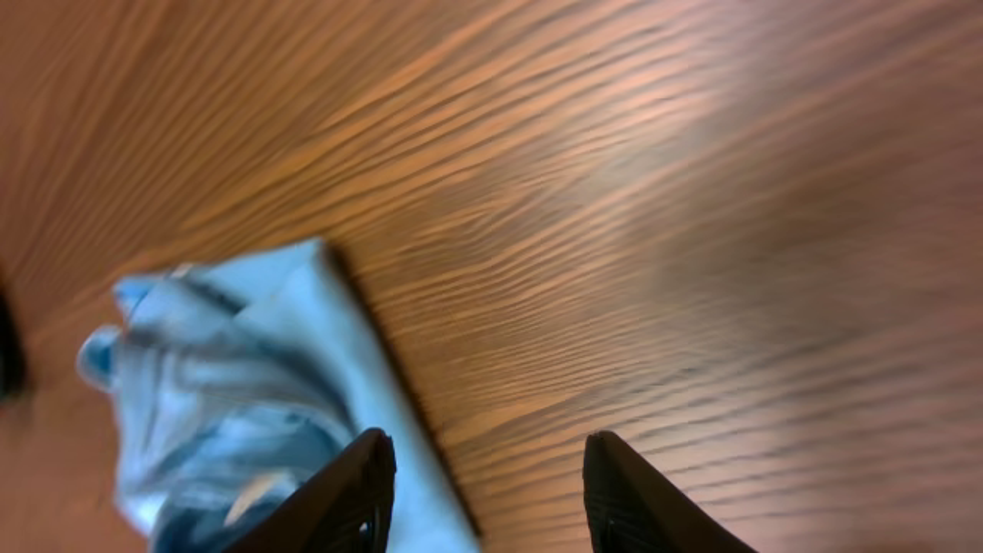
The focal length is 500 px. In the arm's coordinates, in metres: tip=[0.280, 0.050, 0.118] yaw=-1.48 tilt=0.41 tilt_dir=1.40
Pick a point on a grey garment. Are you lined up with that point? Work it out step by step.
Grey garment: at (243, 374)
Where the gripper would land: (609, 269)
Error right in the image ≈ -0.175 m
Error up in the image ≈ -0.067 m
Image right, in the arm's axes = (cos(yaw), sin(yaw)) = (cos(-1.48), sin(-1.48)) = (0.091, -0.996)
Image up, in the arm's axes = (-sin(yaw), cos(yaw)) = (0.996, 0.091)
Move = error right × image right + error up × image up = -0.175 × (0.091, -0.996) + (-0.067) × (0.996, 0.091) = (-0.083, 0.168) m
New position = tip + move = (0.280, 0.050) + (-0.083, 0.168) = (0.197, 0.218) m
Length of the move = √((-0.083)² + 0.168²) = 0.187 m
Lined up (within 0.02 m)? 0.187 ≥ 0.02, so no
